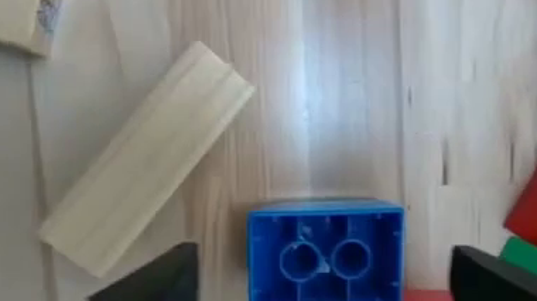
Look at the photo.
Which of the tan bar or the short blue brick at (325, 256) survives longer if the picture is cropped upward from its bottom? the tan bar
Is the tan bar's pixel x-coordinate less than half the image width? yes
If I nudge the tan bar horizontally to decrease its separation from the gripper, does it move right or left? right
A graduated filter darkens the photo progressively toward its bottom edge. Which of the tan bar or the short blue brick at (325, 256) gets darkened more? the short blue brick
